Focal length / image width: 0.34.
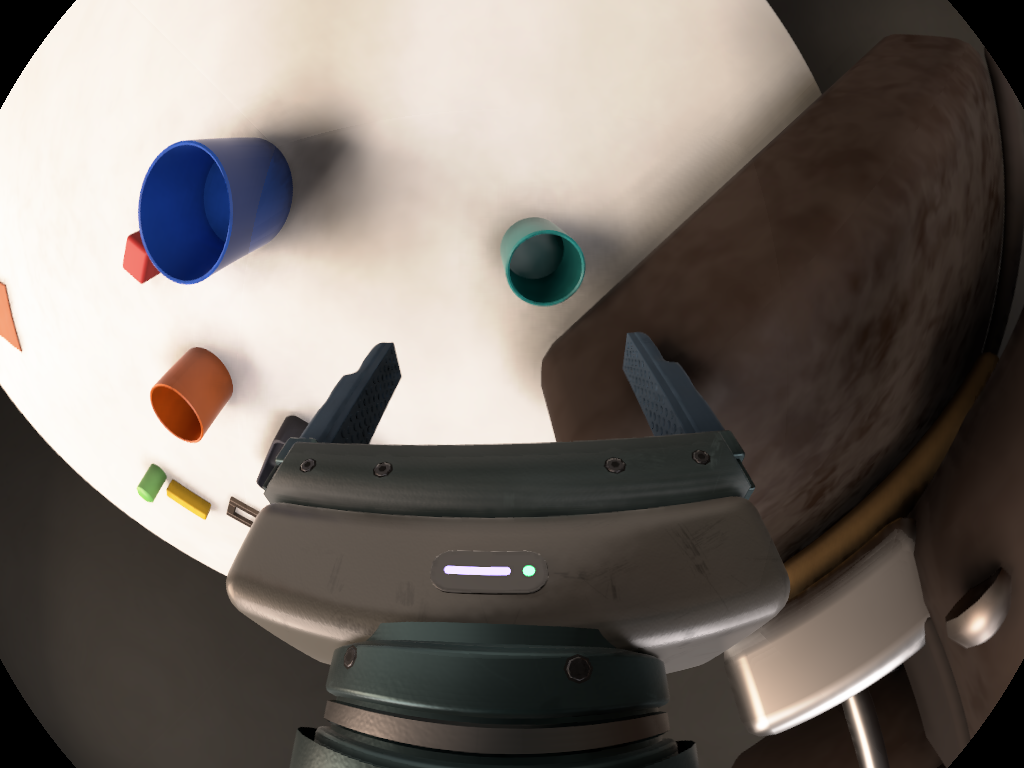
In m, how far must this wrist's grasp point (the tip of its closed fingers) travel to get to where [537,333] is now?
0.120

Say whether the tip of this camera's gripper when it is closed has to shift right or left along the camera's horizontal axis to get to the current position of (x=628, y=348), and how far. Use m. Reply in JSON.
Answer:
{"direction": "right", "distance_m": 0.055}

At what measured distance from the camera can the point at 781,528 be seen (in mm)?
252

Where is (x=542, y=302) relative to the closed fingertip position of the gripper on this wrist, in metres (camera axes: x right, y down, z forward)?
(0.020, -0.036, 0.048)

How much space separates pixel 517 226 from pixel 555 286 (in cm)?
4.8

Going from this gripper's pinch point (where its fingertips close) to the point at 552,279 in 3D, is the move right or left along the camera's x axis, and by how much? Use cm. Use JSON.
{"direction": "right", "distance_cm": 2.9}

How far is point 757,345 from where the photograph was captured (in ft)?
0.426

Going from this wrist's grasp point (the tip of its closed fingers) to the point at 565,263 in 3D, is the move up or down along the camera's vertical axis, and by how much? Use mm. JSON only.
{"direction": "up", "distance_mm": 70}

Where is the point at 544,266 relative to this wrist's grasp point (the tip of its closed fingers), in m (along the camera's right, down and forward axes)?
(0.025, -0.071, 0.081)

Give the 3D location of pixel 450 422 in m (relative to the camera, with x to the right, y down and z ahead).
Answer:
(-0.058, 0.036, 0.325)

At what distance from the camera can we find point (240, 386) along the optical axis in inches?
10.87

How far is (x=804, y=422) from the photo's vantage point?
15.6 cm

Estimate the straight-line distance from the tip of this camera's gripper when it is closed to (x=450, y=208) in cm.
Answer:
12.4

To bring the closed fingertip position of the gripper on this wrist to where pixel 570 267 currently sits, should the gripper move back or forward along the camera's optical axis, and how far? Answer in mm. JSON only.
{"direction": "forward", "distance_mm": 58}

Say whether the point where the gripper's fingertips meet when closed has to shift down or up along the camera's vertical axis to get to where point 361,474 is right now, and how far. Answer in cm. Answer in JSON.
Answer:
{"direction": "down", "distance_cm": 3.4}

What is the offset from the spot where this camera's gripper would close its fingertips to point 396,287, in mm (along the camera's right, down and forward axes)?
(-85, -58, 81)

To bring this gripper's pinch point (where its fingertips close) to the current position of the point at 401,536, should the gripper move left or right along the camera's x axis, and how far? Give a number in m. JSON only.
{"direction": "left", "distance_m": 0.019}

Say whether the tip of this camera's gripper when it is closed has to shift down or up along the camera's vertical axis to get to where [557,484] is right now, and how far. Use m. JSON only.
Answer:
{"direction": "down", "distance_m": 0.034}

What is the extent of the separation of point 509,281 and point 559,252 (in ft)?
0.207

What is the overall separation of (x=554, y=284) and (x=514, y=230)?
0.046 m
